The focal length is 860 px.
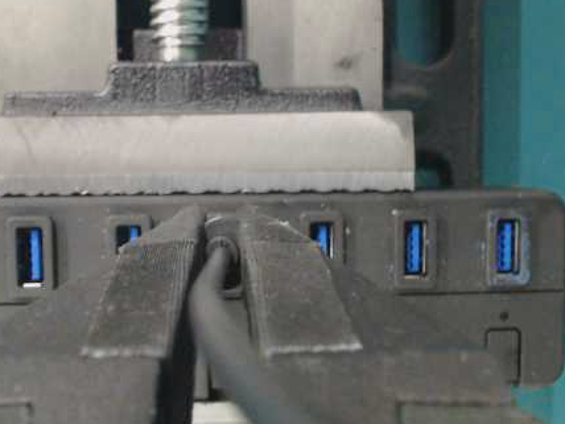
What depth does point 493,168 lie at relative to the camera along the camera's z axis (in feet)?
0.815

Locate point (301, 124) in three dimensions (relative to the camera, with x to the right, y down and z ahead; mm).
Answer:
(4, -19, 186)

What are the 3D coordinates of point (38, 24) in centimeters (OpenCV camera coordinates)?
(-5.8, -4.5, 20.1)

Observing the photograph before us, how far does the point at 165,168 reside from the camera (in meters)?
0.185

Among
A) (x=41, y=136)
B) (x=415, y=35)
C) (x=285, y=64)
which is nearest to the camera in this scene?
(x=41, y=136)

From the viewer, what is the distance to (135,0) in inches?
8.18

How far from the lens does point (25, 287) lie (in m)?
0.183

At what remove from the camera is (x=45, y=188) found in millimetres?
180

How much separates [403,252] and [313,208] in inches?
0.86

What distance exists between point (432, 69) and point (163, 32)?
79mm

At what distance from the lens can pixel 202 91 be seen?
7.27 inches

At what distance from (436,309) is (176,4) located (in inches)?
3.52

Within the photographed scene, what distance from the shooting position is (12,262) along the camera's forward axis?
0.584ft

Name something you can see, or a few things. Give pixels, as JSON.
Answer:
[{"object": "USB", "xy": [222, 246]}]

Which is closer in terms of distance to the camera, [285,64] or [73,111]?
[73,111]

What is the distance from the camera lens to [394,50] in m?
0.229

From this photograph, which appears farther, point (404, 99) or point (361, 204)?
point (404, 99)

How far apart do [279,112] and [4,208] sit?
0.203 ft
